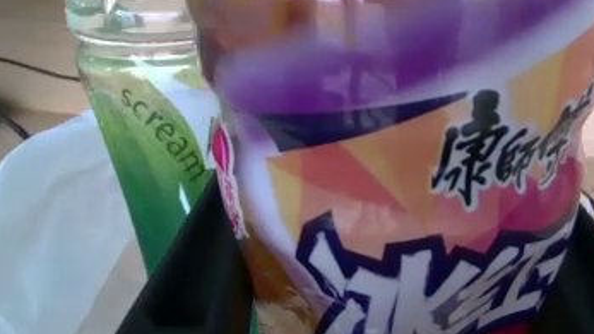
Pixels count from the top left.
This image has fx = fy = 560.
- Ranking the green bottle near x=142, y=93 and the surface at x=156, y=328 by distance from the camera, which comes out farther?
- The green bottle near x=142, y=93.
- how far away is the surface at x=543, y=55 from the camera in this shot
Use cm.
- ~6.4 centimetres.
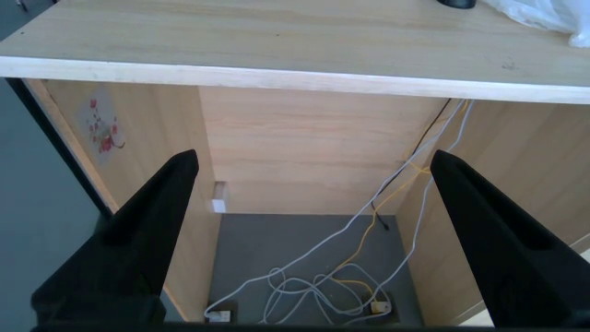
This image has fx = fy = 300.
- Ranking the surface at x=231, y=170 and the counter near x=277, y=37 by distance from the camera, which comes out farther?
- The surface at x=231, y=170.
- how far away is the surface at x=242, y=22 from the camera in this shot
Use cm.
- ~30.4 centimetres.
